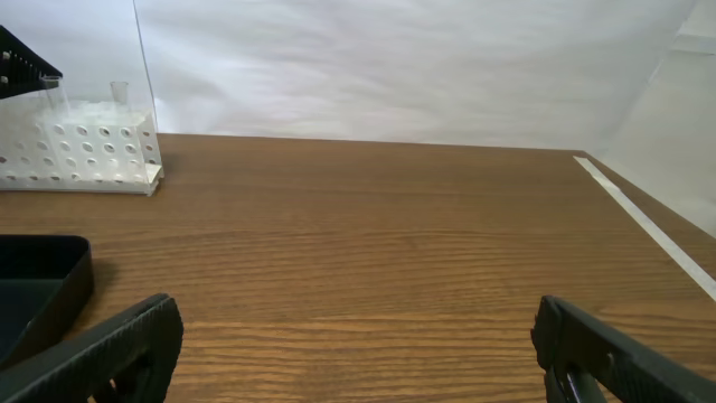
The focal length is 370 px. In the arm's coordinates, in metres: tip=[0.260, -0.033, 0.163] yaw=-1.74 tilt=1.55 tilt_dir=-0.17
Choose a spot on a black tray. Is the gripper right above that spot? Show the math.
Black tray: pixel (46, 261)
Spot straight below the gripper: below the image
Error right in the image ≈ -0.249 m
Error up in the image ≈ 0.161 m
Image right, in the arm's axes = (cos(yaw), sin(yaw)) = (cos(-1.74), sin(-1.74)) = (-0.168, -0.986)
Image up, in the arm's axes = (-sin(yaw), cos(yaw)) = (0.986, -0.168)
Move = error right · image right + error up · image up = -0.249 · (-0.168, -0.986) + 0.161 · (0.986, -0.168) = (0.201, 0.218) m
Target = tip + move = (0.260, -0.033) + (0.201, 0.218) = (0.461, 0.185) m
Distance to move = √(0.201² + 0.218²) = 0.297 m
Lined up (within 0.02 m)? 0.297 ≥ 0.02, so no
